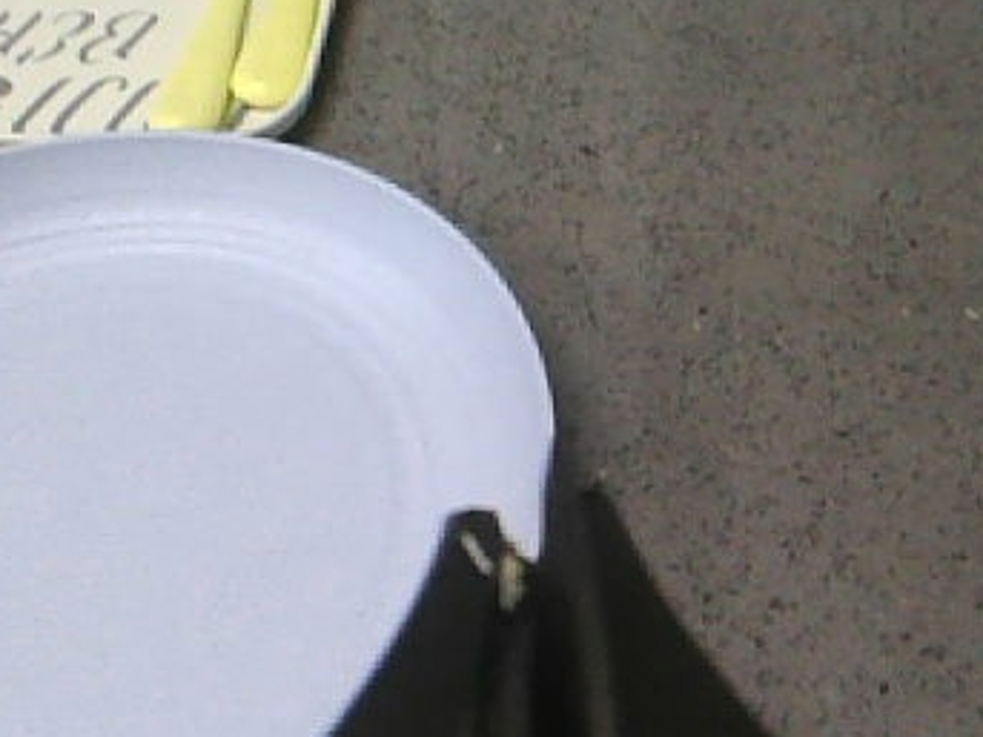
[request] find the forward offset of the plate @ column 30, row 494 from the fingertips along the gripper's pointing direction
Measure in m. Leave out the unit.
[reply] 0.20
[request] Where does the plate @ column 30, row 494 sit, left or right, with respect to the gripper?
[reply] left
